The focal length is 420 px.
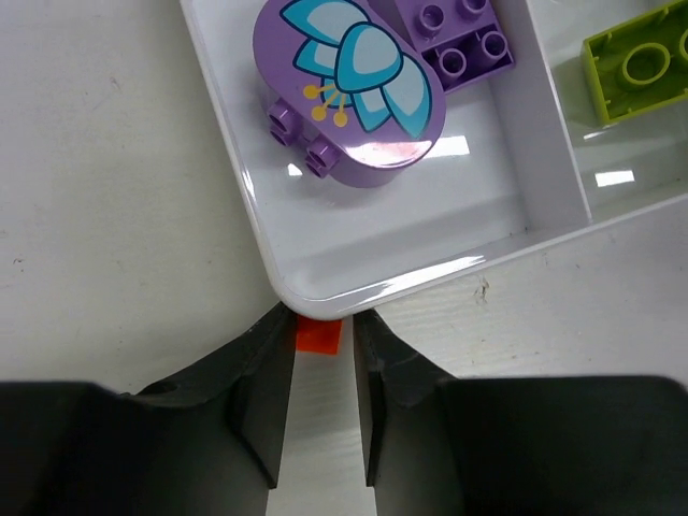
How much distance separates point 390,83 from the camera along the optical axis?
0.12 metres

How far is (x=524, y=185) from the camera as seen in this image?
16.1 centimetres

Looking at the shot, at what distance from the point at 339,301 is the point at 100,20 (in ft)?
0.42

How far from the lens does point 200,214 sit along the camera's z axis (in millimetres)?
149

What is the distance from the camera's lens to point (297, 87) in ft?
0.39

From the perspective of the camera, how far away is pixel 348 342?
0.16 metres

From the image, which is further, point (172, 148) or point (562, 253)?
point (562, 253)

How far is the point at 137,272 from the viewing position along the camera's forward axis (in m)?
0.15

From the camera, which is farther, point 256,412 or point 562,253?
point 562,253

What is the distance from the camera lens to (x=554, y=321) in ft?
0.56

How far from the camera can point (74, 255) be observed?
0.14 m

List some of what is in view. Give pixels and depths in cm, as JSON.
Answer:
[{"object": "white tray", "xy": [407, 238], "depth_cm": 15.9}, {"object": "flower-printed purple round", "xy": [350, 92], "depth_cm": 12.2}]

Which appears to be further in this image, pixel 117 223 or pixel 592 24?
pixel 592 24

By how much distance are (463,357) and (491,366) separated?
0.48 inches

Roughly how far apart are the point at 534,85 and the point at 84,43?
0.504 feet

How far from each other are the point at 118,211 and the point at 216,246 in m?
0.04

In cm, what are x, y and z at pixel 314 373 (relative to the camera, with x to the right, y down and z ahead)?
(-1.2, 4.0, 15.5)

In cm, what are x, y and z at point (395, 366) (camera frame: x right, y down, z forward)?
(1.0, 2.1, 8.7)
